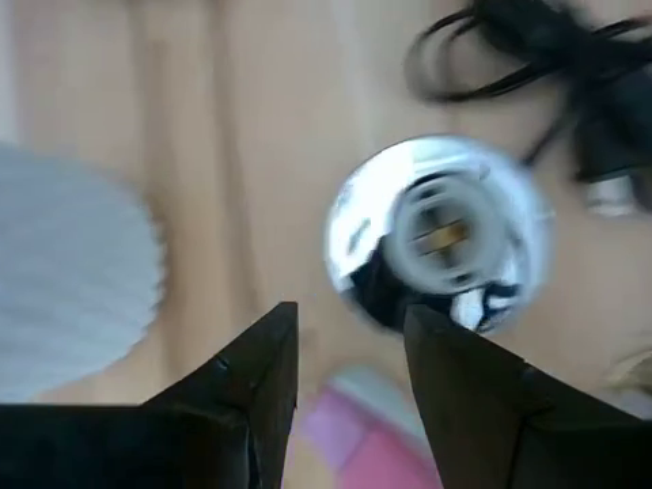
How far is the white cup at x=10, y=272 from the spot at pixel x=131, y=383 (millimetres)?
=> 123 millimetres.
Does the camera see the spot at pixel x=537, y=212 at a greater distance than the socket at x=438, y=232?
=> Yes.
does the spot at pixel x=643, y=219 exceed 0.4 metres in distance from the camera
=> No.
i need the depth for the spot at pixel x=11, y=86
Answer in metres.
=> 0.264 metres.
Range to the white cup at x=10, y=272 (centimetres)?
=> 13.5 centimetres.
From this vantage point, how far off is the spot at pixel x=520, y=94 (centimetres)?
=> 21.7 centimetres.
